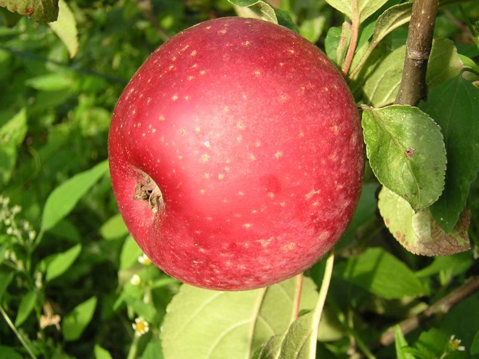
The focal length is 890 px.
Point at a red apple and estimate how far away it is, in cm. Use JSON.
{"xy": [235, 154], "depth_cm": 25.3}
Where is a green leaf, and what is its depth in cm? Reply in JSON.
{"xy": [405, 152], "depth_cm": 25.9}
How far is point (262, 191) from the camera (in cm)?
25.6
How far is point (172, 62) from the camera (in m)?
0.270
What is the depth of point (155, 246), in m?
0.281
